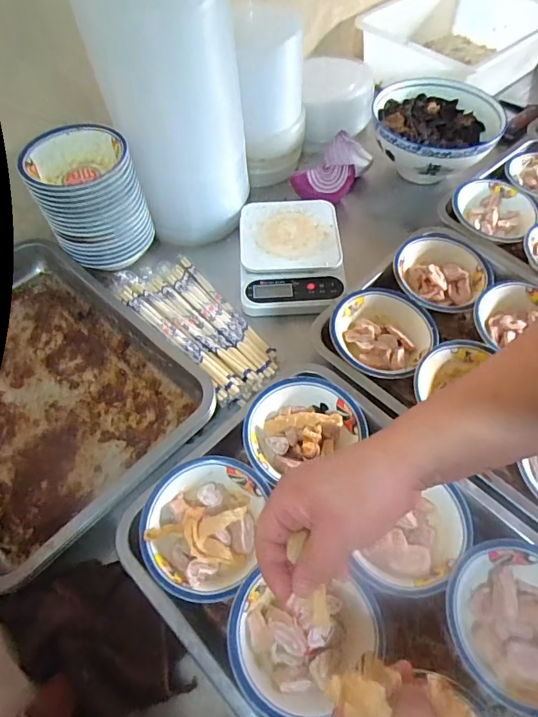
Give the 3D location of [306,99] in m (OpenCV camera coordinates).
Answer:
(0.062, -0.428, 0.750)

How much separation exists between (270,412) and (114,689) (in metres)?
0.281

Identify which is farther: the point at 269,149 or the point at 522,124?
the point at 522,124

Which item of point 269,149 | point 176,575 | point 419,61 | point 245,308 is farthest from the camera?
point 419,61

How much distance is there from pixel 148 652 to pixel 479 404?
33.7cm

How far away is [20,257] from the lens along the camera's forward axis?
64.1 centimetres

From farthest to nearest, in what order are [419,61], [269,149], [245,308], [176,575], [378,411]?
[419,61] > [269,149] > [245,308] > [378,411] > [176,575]

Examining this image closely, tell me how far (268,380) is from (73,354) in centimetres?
24.9

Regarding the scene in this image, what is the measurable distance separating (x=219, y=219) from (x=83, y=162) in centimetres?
19.6

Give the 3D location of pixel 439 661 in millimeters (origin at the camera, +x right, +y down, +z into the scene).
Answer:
(149, 264, 397)

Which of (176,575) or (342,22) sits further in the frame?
(342,22)

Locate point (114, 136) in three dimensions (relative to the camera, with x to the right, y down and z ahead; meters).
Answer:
(-0.194, -0.280, 0.573)

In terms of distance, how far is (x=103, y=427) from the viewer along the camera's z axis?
51.8cm

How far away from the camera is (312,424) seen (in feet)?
1.564

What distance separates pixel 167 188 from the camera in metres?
0.635

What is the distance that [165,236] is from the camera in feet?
2.228

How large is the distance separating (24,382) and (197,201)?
33.9cm

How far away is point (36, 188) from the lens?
21.09 inches

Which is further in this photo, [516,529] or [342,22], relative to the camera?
[342,22]

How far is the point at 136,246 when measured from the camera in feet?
2.044

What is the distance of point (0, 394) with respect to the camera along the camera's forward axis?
1.777ft

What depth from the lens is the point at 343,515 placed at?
0.302 m

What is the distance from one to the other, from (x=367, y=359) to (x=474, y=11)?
87.3cm
